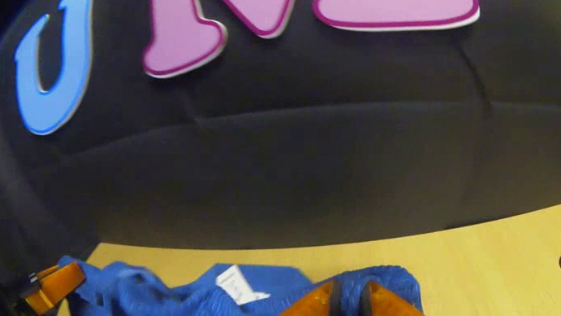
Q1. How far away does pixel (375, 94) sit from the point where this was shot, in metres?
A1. 0.243 m

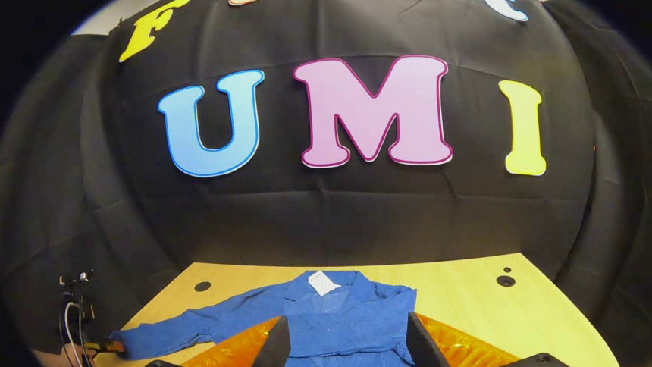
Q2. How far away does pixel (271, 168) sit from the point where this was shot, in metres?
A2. 0.615 m

